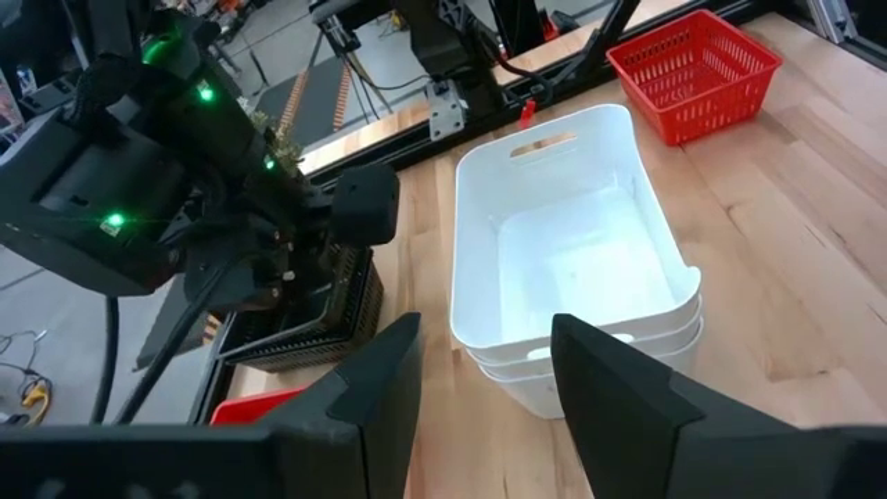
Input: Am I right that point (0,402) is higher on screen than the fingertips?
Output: No.
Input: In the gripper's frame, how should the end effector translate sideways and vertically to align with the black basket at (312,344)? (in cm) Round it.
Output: To center the black basket at (312,344) on the tool axis, the gripper moves 14 cm to the left and 17 cm down.
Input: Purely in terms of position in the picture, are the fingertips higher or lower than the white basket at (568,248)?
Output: In the picture, the fingertips appear lower than the white basket at (568,248).
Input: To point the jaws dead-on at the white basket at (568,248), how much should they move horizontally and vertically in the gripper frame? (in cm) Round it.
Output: Move the gripper 10 cm to the right and 8 cm down.
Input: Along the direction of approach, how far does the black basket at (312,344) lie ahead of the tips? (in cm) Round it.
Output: 27 cm along the approach axis.
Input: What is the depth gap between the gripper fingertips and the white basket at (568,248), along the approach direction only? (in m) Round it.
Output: Approximately 0.29 m.
